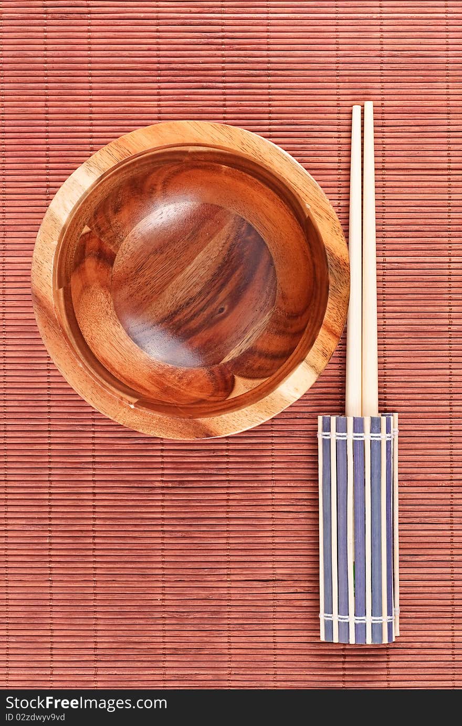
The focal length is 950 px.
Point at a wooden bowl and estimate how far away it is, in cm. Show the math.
Location: (191, 280)
Edge pixels: (113, 143), (268, 418)
Apparent span = √((268 − 113)² + (418 − 143)²) = 316 px
Physical span ≈ 13.6 cm
Depth = focal length × physical span / apparent span = 950 × 13.6 / 316 = 40.9 cm
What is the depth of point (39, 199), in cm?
44.9
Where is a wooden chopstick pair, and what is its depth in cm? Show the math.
Location: (358, 450)
Edge pixels: (358, 642), (369, 101)
Apparent span = √((369 − 358)² + (642 − 101)²) = 541 px
Physical span ≈ 24.6 cm
Depth = focal length × physical span / apparent span = 950 × 24.6 / 541 = 43.2 cm
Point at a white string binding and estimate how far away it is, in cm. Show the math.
Location: (358, 436)
Edge pixels: (317, 435), (396, 435)
Apparent span = 396 − 317 = 79 px
Physical span ≈ 3.5 cm
Depth = focal length × physical span / apparent span = 950 × 3.5 / 79 = 42.1 cm
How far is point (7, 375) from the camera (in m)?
0.451
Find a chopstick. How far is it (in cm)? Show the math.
Location: (362, 273)
Edge pixels: (362, 414), (367, 101)
Apparent span = √((367 − 362)² + (414 − 101)²) = 313 px
Physical span ≈ 14.3 cm
Depth = focal length × physical span / apparent span = 950 × 14.3 / 313 = 43.4 cm
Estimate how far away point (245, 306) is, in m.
0.413
